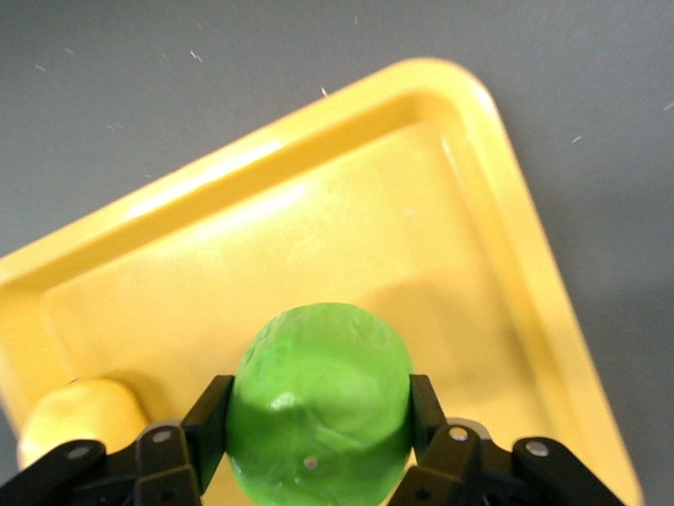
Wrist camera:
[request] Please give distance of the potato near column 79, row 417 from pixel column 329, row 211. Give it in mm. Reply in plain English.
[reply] I'd say 186 mm.
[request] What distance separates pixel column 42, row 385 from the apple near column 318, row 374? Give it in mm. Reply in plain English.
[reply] Somewhere around 236 mm.
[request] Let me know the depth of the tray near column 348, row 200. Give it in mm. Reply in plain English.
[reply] Its depth is about 230 mm.
